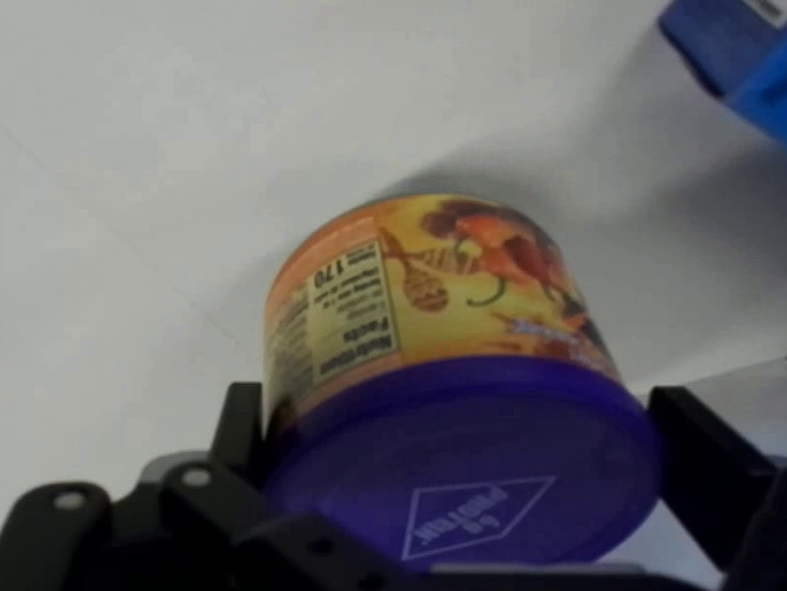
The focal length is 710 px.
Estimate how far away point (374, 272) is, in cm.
15.2
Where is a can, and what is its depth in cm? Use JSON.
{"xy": [463, 370], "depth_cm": 12.7}
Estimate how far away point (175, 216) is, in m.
0.204
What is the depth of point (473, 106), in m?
0.181
